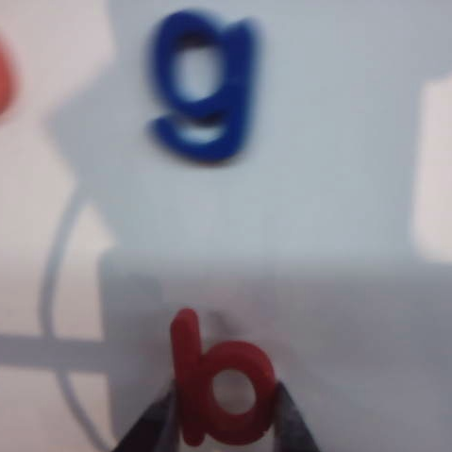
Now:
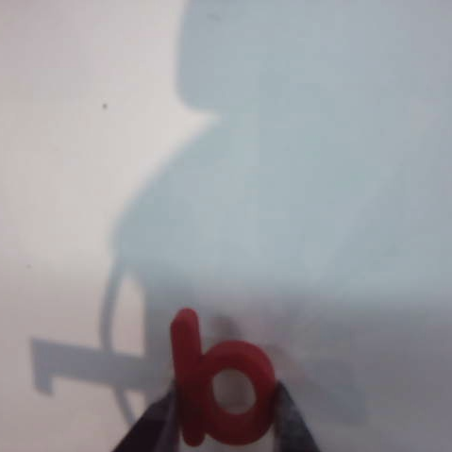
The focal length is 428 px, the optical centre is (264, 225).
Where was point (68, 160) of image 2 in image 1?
out of view
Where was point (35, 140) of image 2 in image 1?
out of view
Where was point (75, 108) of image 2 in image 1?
out of view
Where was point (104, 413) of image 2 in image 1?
out of view
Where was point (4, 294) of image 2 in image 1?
out of view
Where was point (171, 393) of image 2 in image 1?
on the gripper
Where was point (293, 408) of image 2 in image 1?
on the gripper
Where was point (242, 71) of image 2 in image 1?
out of view
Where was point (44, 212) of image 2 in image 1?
out of view
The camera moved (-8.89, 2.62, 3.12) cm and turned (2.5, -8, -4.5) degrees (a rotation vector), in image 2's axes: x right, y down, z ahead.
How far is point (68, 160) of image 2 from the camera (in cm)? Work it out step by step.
Match in image 1: out of view, so can't triangulate
Depth by eye ≈ 11.4 cm
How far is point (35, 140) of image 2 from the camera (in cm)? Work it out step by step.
Match in image 1: out of view, so can't triangulate
Depth by eye ≈ 11.5 cm
